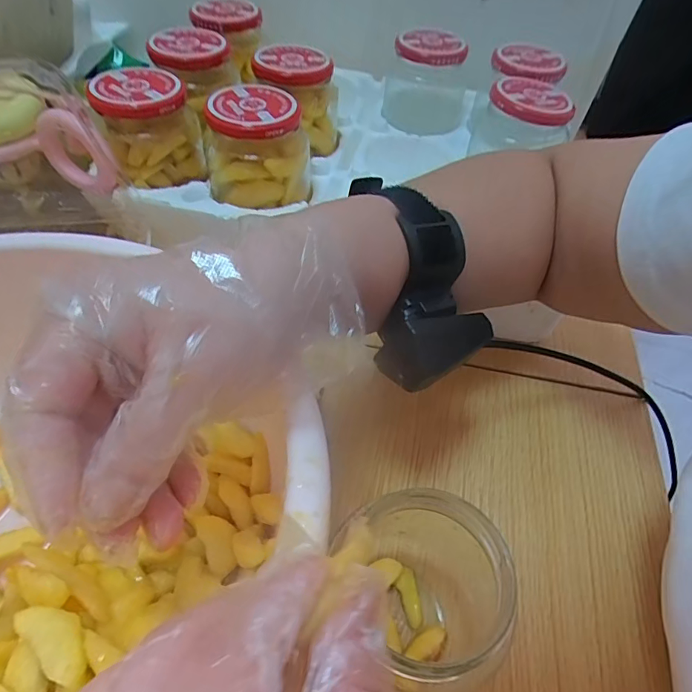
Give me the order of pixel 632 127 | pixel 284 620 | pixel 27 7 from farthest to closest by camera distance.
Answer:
pixel 632 127 > pixel 27 7 > pixel 284 620

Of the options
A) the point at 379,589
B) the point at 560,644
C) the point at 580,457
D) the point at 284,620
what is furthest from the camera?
the point at 580,457

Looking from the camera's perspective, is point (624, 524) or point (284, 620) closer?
point (284, 620)

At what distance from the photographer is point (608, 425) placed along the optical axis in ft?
1.162

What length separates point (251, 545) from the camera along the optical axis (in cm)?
22.8

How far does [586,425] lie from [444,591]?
0.177 metres

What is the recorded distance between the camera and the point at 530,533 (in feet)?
0.973

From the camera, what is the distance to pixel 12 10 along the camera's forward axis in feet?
1.420

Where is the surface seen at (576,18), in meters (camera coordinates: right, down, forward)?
(0.220, -0.310, 0.459)

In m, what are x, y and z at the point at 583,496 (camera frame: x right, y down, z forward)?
(0.166, 0.106, 0.314)

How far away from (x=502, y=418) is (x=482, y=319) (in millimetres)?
117

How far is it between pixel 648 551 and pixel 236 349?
29.9cm

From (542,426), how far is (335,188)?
0.279 metres

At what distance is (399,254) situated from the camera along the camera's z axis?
0.752ft

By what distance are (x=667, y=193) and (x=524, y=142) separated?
8.10 inches

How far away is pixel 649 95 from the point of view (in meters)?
0.616

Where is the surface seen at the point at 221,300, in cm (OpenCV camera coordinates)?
(-4.2, -1.5, 16.1)

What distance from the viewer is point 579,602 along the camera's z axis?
0.884 ft

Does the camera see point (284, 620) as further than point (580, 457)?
No

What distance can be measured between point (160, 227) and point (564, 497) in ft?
1.228

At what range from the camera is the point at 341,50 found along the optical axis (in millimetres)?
629

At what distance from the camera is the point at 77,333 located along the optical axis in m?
0.151
